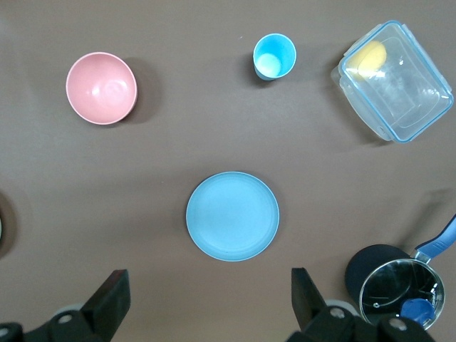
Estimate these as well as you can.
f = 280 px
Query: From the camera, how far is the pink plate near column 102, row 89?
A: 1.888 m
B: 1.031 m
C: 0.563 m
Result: C
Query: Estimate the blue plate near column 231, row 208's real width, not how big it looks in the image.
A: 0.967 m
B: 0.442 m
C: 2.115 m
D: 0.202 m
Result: D
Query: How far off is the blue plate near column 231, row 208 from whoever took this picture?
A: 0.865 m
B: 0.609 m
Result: B
